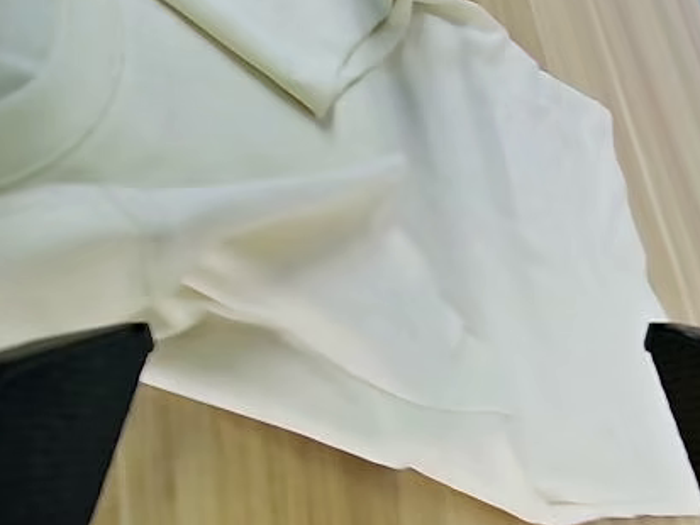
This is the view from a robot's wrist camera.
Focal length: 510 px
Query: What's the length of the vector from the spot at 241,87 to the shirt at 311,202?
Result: 5.5 cm
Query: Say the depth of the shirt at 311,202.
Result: 21.0 cm
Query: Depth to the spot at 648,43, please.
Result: 55.1 cm
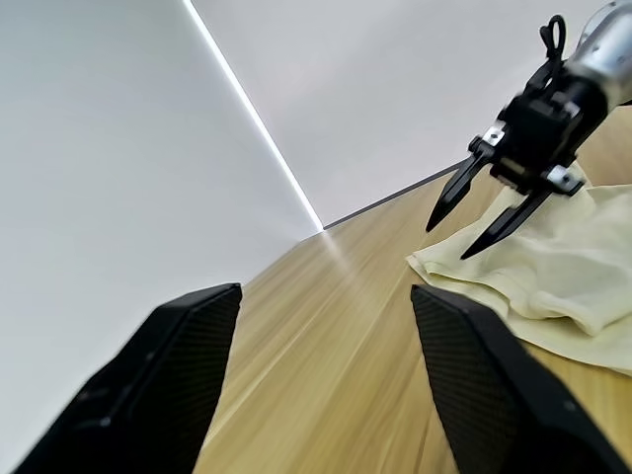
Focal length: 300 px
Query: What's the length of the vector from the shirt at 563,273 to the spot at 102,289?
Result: 67.9 cm
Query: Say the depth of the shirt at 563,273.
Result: 23.3 cm
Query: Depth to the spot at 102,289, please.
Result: 55.6 cm
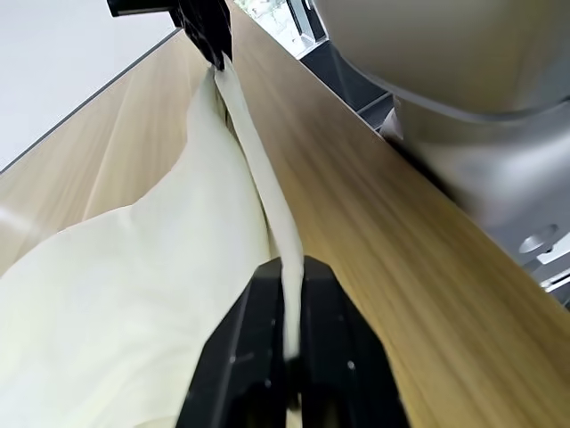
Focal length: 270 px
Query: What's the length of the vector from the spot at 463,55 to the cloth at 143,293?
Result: 18.1 cm
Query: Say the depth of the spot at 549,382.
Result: 8.3 cm
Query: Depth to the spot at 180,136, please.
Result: 30.8 cm
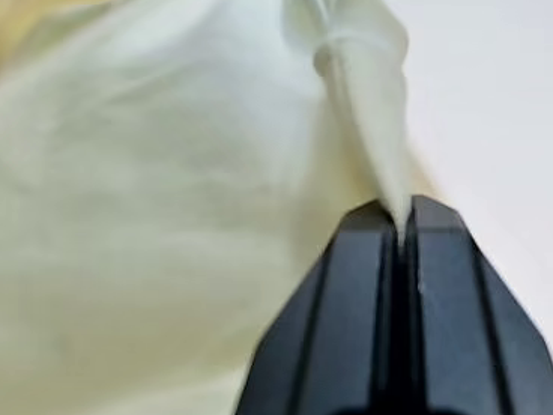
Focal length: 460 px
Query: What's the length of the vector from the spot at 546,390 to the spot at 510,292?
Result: 1.4 cm
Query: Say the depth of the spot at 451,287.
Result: 6.4 cm
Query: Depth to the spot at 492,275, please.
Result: 6.5 cm
